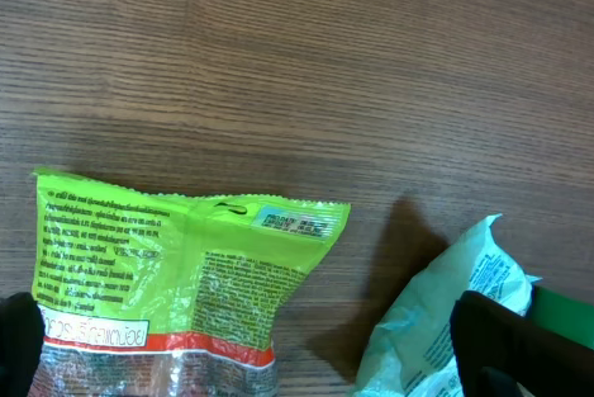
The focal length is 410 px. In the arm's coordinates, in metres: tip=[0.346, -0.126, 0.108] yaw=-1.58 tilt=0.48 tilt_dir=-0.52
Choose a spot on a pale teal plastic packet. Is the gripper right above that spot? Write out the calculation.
Pale teal plastic packet: at (409, 360)
Spot straight below the gripper: (196, 237)
Error right in the image ≈ 0.112 m
Error up in the image ≈ -0.071 m
Image right, in the arm's axes = (cos(yaw), sin(yaw)) = (cos(-1.58), sin(-1.58)) = (-0.009, -1.000)
Image up, in the arm's axes = (-sin(yaw), cos(yaw)) = (1.000, -0.009)
Move = error right × image right + error up × image up = 0.112 × (-0.009, -1.000) + (-0.071) × (1.000, -0.009) = (-0.072, -0.111) m
Target = tip + move = (0.346, -0.126) + (-0.072, -0.111) = (0.274, -0.237) m
Length of the move = √((-0.072)² + (-0.111)²) = 0.132 m
Lined up (within 0.02 m)? 0.132 ≥ 0.02, so no
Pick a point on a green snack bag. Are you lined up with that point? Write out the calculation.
Green snack bag: at (170, 270)
Spot straight below the gripper: (196, 237)
Error right in the image ≈ -0.012 m
Error up in the image ≈ -0.014 m
Image right, in the arm's axes = (cos(yaw), sin(yaw)) = (cos(-1.58), sin(-1.58)) = (-0.009, -1.000)
Image up, in the arm's axes = (-sin(yaw), cos(yaw)) = (1.000, -0.009)
Move = error right × image right + error up × image up = -0.012 × (-0.009, -1.000) + (-0.014) × (1.000, -0.009) = (-0.014, 0.012) m
Target = tip + move = (0.346, -0.126) + (-0.014, 0.012) = (0.332, -0.114) m
Length of the move = √((-0.014)² + 0.012²) = 0.018 m
Lined up (within 0.02 m)? 0.018 < 0.02, so yes
